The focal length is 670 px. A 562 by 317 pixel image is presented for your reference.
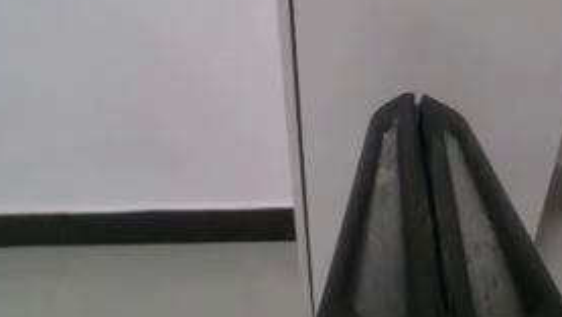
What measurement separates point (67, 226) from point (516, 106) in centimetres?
70.7

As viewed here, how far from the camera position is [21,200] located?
0.997 metres

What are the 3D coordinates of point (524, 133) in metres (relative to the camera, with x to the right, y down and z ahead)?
(0.209, -0.022, 0.550)

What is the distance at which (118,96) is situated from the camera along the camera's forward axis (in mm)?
864

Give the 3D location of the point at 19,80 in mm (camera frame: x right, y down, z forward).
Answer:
(-316, -96, 856)

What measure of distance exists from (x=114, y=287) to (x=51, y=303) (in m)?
0.086

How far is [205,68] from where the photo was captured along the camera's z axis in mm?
827

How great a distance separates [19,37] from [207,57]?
0.711 feet

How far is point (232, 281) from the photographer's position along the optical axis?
3.181 feet

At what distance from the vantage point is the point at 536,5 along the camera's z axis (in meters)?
0.468

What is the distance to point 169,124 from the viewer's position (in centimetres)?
89.0

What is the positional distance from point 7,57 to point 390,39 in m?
0.535

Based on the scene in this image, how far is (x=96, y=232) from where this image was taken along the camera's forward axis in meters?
1.016

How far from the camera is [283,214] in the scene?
97.0cm

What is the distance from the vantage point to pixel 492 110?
53.2cm

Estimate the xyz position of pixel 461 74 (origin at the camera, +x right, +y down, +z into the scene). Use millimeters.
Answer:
(142, -66, 508)

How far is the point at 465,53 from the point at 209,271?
23.52 inches

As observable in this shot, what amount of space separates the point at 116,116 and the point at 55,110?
0.075 metres
